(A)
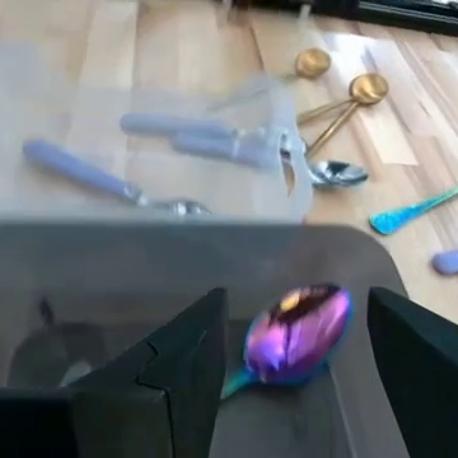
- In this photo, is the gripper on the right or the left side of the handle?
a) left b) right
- b) right
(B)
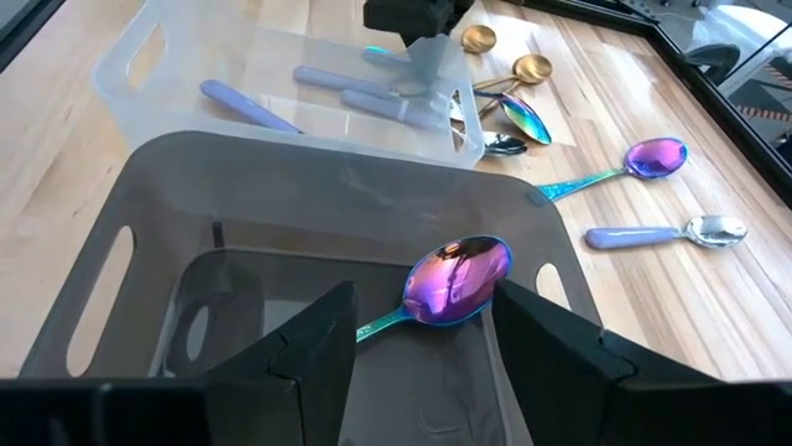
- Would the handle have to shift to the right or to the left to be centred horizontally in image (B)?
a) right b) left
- b) left
